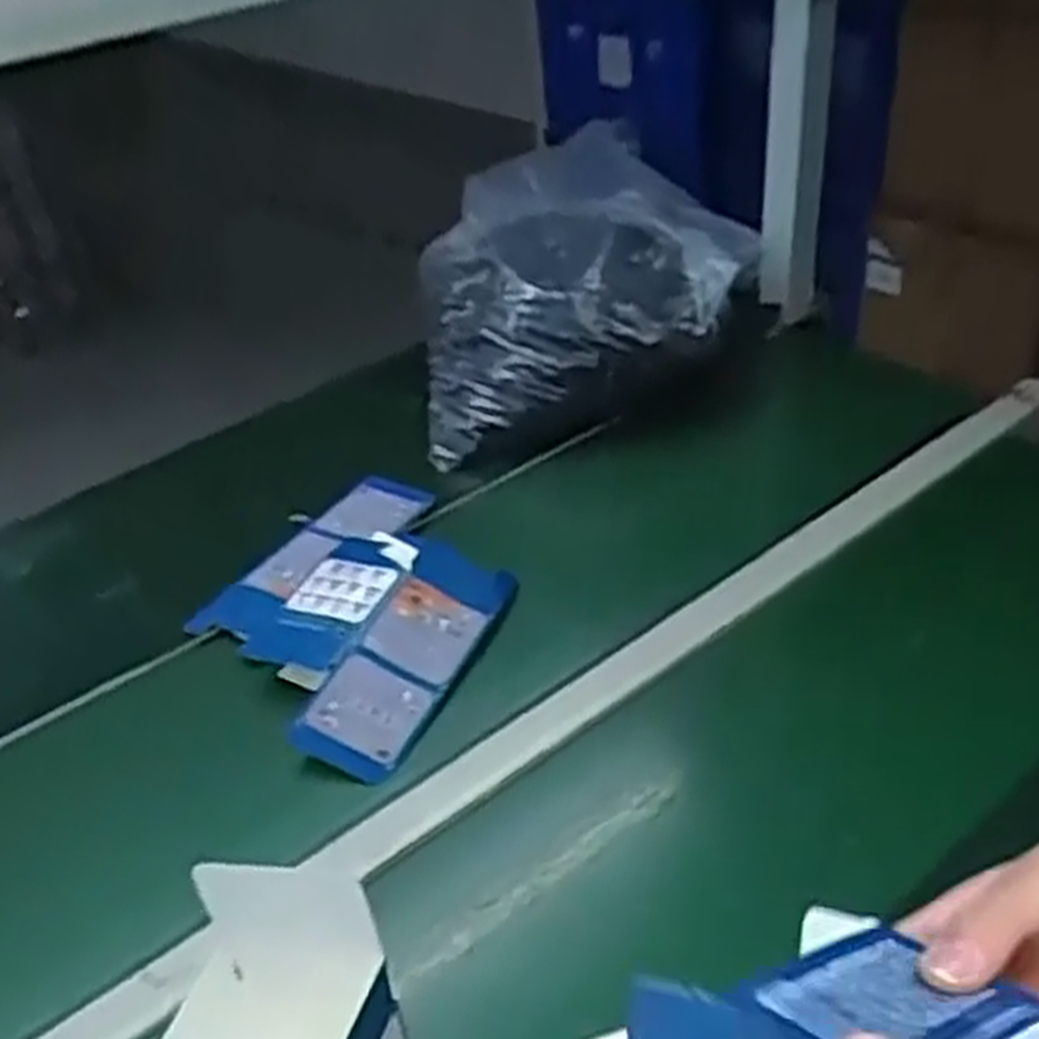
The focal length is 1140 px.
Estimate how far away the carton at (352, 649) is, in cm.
92.0
